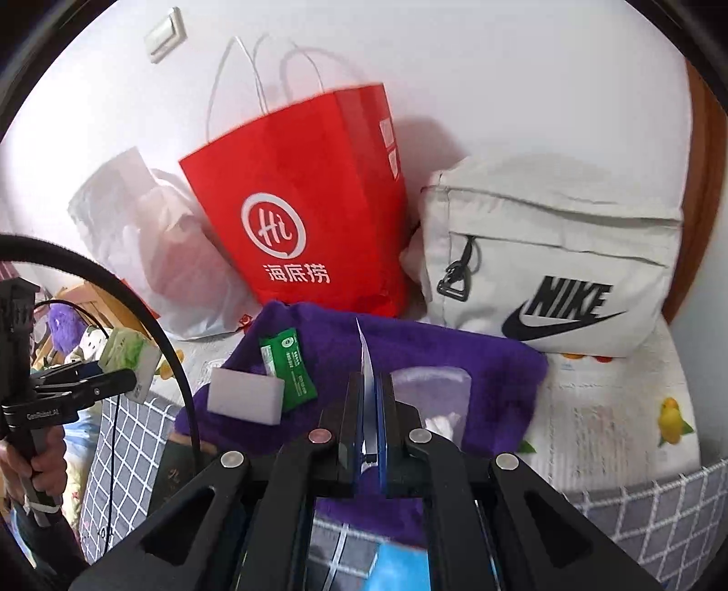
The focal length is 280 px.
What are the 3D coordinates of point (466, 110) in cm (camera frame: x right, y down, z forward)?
(11.6, -24.1, 26.1)

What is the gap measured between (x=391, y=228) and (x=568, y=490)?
32.3cm

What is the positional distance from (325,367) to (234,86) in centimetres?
42.0

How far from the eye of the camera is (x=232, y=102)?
0.291 metres

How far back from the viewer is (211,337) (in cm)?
42.6

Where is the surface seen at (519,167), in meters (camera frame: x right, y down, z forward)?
(0.151, -0.143, 0.227)

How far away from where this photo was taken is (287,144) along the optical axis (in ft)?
0.680

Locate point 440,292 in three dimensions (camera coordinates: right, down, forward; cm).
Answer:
(7.2, -1.7, 27.9)

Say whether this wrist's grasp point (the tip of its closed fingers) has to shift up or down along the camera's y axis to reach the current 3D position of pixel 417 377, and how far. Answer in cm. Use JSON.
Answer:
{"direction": "down", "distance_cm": 3.5}

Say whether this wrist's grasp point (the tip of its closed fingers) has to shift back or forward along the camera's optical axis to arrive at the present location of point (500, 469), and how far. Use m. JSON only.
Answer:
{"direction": "back", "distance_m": 0.071}

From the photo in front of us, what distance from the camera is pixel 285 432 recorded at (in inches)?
10.67

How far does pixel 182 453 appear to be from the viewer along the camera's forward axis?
21.2cm

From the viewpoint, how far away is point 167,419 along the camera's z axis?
300 mm

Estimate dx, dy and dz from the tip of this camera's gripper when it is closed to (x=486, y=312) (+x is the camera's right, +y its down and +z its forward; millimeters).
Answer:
(115, -33, 133)

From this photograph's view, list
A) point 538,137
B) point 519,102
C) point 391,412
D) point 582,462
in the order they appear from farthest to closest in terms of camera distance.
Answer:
point 538,137
point 519,102
point 582,462
point 391,412

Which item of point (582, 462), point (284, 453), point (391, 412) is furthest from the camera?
point (582, 462)

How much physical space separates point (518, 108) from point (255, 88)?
34.8cm

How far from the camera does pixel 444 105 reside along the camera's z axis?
0.263m

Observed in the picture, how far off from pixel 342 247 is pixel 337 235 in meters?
0.015

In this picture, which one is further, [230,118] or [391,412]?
[230,118]

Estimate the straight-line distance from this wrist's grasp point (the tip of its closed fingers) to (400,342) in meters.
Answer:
0.194

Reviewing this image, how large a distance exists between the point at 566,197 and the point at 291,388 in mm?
360

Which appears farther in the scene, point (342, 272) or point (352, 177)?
point (342, 272)

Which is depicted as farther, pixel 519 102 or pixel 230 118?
pixel 230 118

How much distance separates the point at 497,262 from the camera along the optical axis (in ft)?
0.792

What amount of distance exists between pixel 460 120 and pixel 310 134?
196 mm

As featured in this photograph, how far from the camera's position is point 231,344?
402mm
